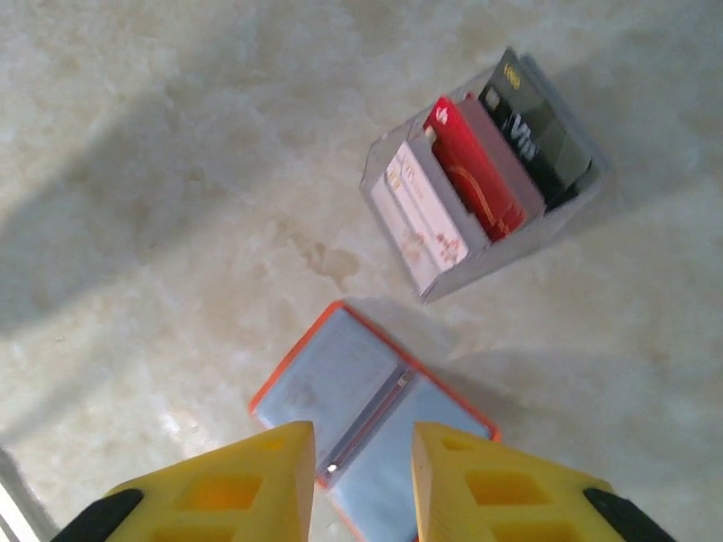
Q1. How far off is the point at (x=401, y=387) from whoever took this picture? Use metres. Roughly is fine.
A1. Close to 0.28m.

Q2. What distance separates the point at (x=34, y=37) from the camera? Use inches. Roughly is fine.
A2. Around 18in.

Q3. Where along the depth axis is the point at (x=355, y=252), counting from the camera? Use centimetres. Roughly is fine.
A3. Roughly 33cm.

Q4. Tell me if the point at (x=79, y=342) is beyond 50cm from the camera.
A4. No

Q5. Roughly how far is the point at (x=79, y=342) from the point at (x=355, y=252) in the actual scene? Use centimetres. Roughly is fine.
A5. 23cm or so.

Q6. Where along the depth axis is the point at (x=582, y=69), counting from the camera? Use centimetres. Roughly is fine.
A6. Looks like 33cm.

